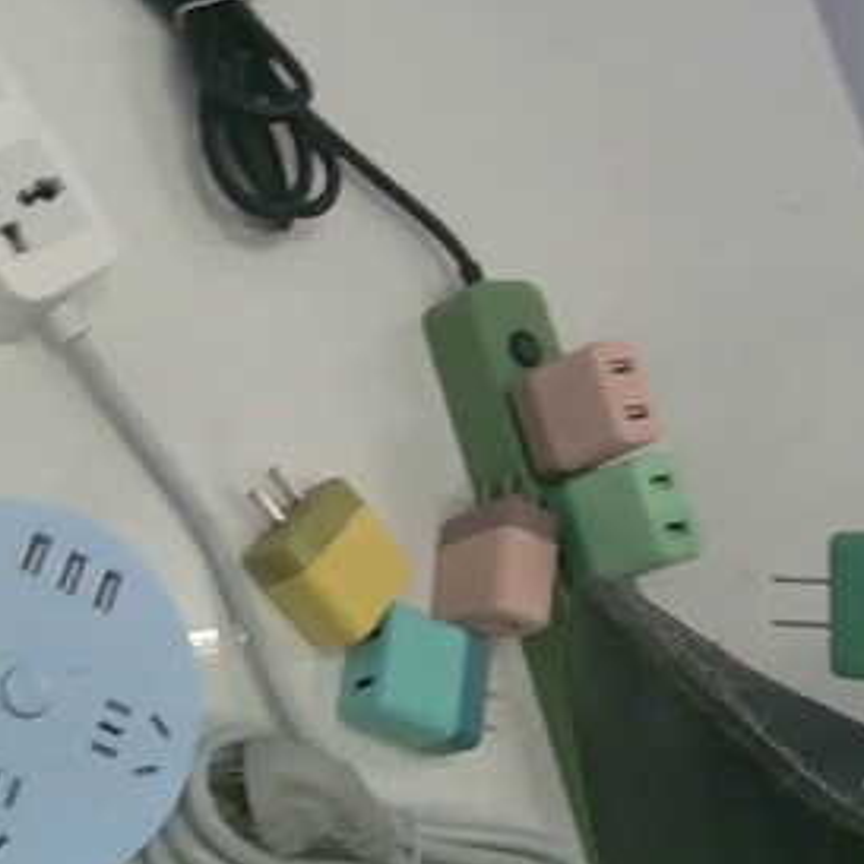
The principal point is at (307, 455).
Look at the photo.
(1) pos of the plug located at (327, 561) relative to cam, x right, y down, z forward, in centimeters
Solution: (0.6, 3.5, 41.0)
